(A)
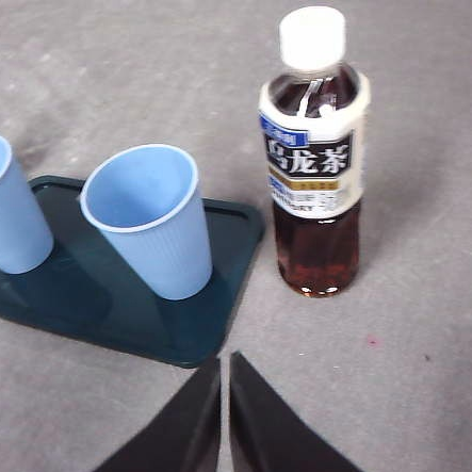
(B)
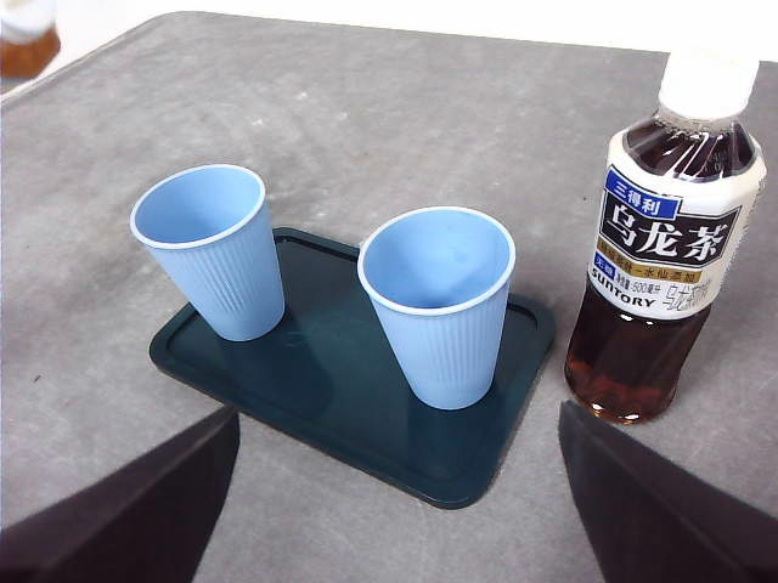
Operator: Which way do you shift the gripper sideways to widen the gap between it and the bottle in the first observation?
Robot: left
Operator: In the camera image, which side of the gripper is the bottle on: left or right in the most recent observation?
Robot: right
